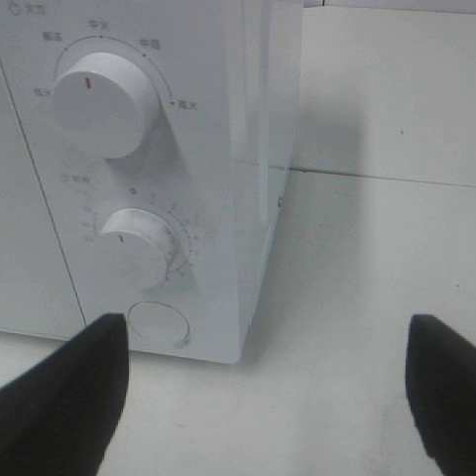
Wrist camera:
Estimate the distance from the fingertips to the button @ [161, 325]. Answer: 0.18 metres
